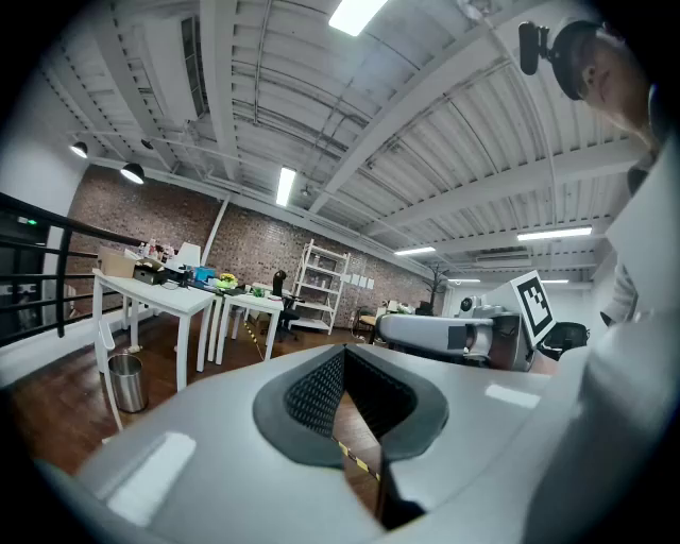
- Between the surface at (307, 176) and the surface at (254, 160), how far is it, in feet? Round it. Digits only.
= 4
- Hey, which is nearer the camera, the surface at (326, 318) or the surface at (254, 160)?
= surface at (254, 160)
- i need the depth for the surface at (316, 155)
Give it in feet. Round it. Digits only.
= 7
